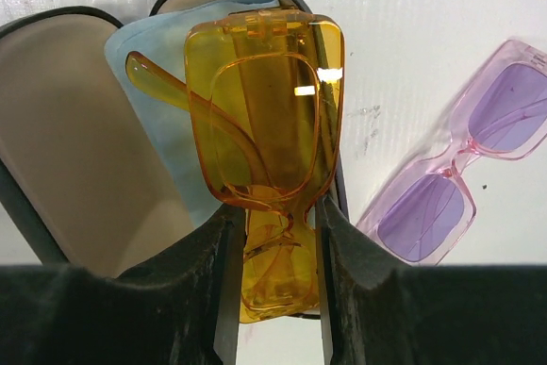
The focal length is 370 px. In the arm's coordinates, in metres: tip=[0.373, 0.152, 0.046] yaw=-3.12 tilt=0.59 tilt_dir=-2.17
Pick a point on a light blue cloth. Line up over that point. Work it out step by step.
Light blue cloth: at (157, 36)
Where the gripper would land: (281, 200)
Error right in the picture: about -0.038 m
Error up in the picture: about 0.066 m
Picture right, in the arm's axes = (cos(yaw), sin(yaw)) = (cos(-3.12), sin(-3.12)) = (-1.000, -0.022)
Picture up, in the arm's axes = (-sin(yaw), cos(yaw)) = (0.022, -1.000)
Move = error right * picture right + error up * picture up = -0.038 * (-1.000, -0.022) + 0.066 * (0.022, -1.000) = (0.039, -0.065) m
New position = tip + move = (0.373, 0.152) + (0.039, -0.065) = (0.412, 0.087) m
Distance to move = sqrt(0.039^2 + (-0.065)^2) = 0.076 m
Lined up before moving (within 0.02 m)? 0.076 >= 0.02, so no
